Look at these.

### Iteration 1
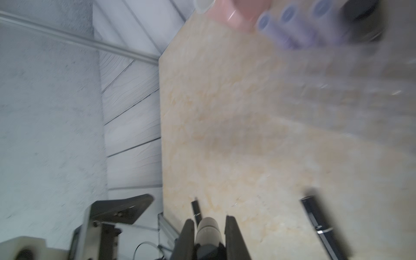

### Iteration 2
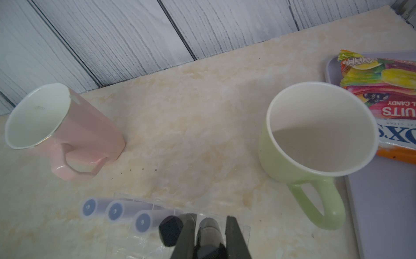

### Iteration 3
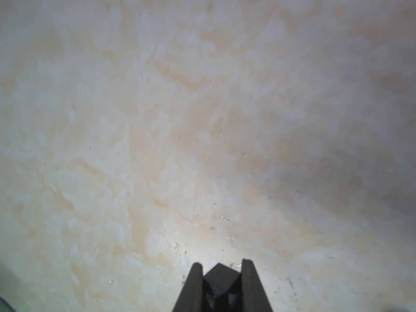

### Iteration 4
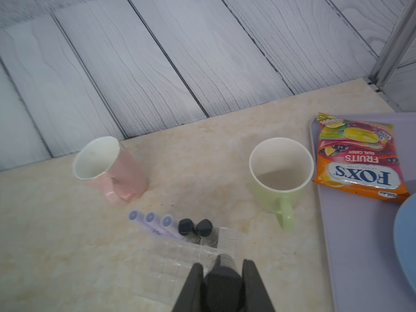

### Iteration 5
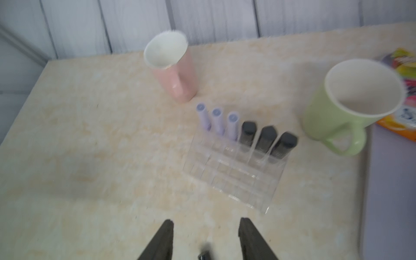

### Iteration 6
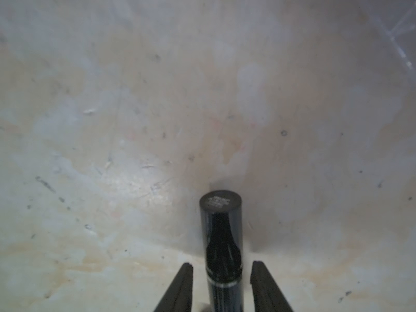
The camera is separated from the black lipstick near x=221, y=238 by 76 millimetres.
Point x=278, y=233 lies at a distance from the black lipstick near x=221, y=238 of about 41 millimetres.
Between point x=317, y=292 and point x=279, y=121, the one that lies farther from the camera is point x=317, y=292.
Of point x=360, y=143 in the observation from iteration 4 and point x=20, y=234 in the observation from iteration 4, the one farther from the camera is point x=20, y=234 in the observation from iteration 4.
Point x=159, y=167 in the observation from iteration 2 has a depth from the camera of 236 millimetres.
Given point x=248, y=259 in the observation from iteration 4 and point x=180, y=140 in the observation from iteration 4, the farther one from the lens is point x=180, y=140 in the observation from iteration 4.
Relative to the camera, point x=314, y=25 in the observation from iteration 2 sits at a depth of 328 millimetres.
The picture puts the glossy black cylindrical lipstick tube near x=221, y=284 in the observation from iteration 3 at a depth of 72 millimetres.
